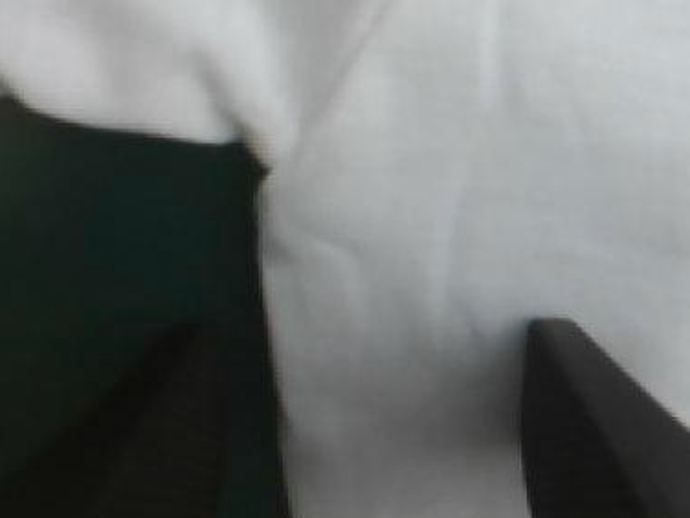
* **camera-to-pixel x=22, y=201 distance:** 12 cm
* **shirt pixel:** x=615, y=28
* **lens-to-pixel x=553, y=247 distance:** 12 cm
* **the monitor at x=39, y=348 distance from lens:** Monitor not found
